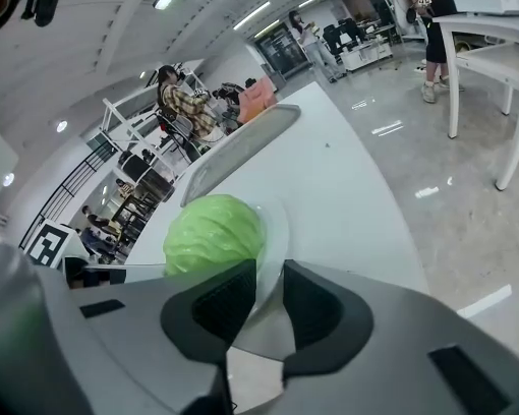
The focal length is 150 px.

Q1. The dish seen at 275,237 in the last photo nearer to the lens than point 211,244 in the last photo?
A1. No.

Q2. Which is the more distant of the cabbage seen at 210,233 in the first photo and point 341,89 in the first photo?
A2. Point 341,89 in the first photo.

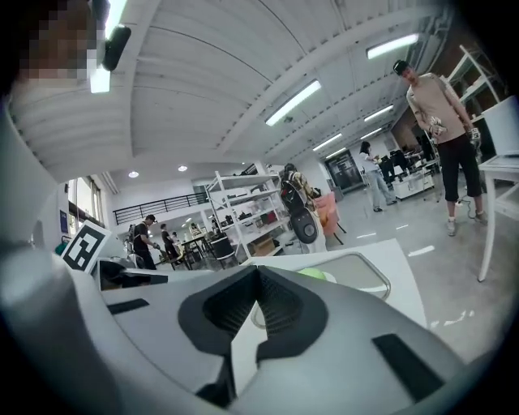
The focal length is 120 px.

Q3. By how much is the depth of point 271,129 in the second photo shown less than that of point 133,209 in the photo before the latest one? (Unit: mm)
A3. 784 mm.

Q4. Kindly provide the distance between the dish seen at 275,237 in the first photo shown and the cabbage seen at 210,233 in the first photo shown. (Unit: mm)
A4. ~56 mm.

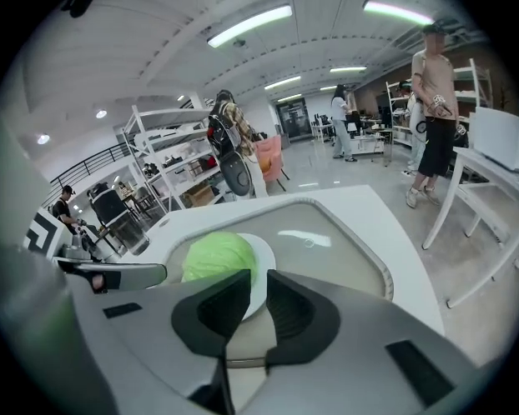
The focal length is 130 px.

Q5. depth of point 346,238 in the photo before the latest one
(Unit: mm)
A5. ~1819 mm.

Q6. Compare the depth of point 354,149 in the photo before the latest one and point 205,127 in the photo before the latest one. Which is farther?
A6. Point 354,149 in the photo before the latest one.

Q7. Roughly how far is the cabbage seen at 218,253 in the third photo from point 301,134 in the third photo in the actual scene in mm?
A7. ~6288 mm.

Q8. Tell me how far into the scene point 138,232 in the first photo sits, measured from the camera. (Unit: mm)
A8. ~3248 mm.

